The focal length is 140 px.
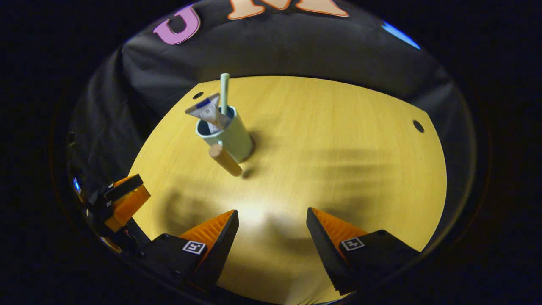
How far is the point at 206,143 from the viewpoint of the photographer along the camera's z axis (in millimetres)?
307

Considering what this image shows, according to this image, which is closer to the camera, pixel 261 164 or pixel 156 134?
pixel 261 164

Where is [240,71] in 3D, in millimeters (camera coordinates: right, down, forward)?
(-130, -412, 466)

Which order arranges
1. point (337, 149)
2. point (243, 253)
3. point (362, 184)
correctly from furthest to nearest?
point (337, 149) > point (362, 184) > point (243, 253)

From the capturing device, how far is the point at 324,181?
0.698 ft

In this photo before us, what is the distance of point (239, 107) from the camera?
1.167 feet

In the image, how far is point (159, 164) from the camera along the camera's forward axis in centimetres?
29.6

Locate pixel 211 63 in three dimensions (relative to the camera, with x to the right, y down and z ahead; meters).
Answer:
(-0.262, -0.465, 0.417)

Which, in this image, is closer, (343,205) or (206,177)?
(343,205)

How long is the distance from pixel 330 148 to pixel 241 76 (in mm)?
517

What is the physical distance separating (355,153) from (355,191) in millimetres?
84

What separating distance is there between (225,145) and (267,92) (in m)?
0.27

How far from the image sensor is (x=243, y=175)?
246 millimetres

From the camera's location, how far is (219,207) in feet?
0.72

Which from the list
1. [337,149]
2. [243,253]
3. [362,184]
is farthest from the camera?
[337,149]

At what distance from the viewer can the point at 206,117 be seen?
13.6 centimetres

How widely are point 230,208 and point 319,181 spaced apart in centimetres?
16.3

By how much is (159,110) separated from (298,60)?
887 millimetres

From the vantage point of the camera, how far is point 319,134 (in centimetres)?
26.3

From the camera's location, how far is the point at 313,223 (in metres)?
0.12

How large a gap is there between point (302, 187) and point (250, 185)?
91 mm

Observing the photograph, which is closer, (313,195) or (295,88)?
(313,195)

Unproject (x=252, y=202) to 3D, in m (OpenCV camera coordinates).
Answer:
(-0.032, 0.088, 0.218)
